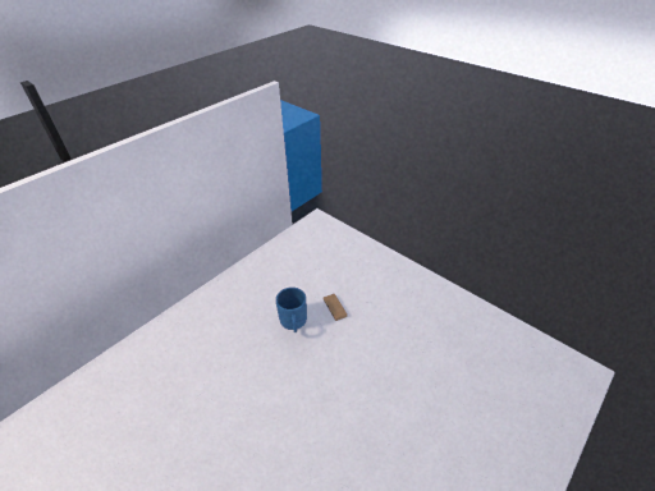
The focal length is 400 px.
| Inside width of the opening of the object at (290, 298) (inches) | 2.8 inches |
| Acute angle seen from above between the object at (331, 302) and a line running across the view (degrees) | 66° |
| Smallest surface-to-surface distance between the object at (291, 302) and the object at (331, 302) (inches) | 2.5 inches |
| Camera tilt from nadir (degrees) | 47° |
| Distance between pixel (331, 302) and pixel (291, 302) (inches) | 4.5 inches |
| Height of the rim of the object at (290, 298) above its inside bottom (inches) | 3.2 inches |
